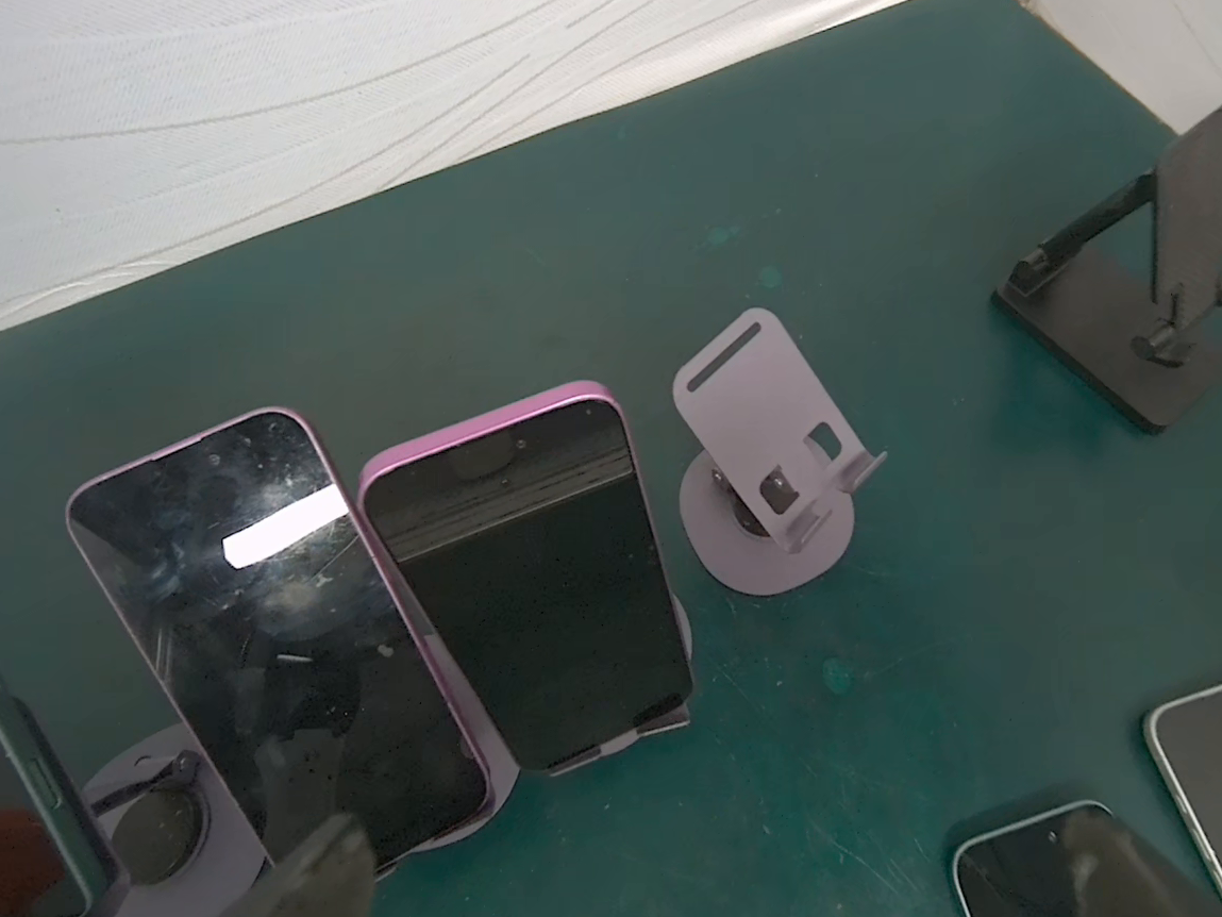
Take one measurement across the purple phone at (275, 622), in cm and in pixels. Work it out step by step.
True size: about 14.5 cm
Endpoints: (169, 448), (414, 849)
Apparent size = sqrt((414 - 169)^2 + (849 - 448)^2) = 470 px
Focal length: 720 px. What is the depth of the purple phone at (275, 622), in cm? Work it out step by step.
Distance from the camera = focal length * true size / apparent size = 720 * 14.5 / 470 = 22.2 cm
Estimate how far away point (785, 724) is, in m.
0.313
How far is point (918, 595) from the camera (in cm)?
33.8
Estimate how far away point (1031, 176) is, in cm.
46.2
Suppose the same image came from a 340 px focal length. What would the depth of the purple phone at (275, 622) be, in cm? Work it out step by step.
Distance from the camera = focal length * true size / apparent size = 340 * 14.5 / 470 = 10.5 cm
